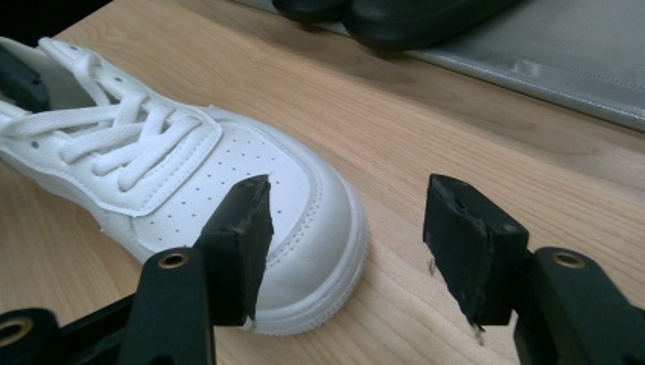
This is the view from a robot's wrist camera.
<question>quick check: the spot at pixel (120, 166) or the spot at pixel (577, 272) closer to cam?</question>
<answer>The spot at pixel (577, 272).</answer>
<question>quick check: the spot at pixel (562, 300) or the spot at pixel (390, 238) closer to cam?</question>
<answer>The spot at pixel (562, 300).</answer>
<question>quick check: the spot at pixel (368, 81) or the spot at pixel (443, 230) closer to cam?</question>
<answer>The spot at pixel (443, 230).</answer>
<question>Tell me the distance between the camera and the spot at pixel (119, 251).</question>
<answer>213 mm.</answer>
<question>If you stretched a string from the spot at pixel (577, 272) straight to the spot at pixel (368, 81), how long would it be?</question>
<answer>210 mm.</answer>
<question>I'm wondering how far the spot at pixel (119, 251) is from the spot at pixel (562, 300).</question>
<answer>234 mm.</answer>
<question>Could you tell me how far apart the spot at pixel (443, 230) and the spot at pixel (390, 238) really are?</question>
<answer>89 mm.</answer>
